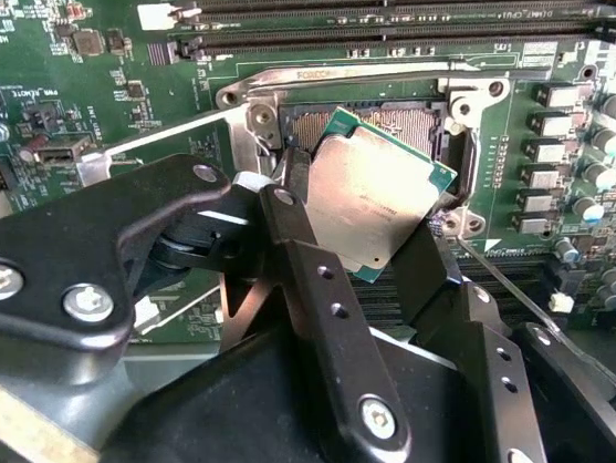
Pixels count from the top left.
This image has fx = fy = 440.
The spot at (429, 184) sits 14.0 centimetres from the camera.
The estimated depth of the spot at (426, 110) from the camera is 15.3 centimetres.
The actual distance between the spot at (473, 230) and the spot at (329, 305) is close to 12.3 centimetres.
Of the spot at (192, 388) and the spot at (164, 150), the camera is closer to the spot at (192, 388).
